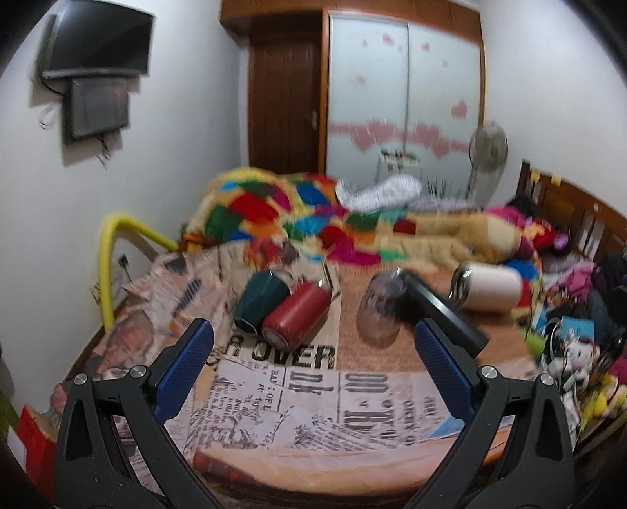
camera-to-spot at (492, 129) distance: 1.3 m
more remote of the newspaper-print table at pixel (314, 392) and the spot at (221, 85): The spot at (221, 85)
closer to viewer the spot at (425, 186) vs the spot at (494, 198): The spot at (494, 198)
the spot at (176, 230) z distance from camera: 1.6 m
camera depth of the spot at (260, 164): 2.8 m
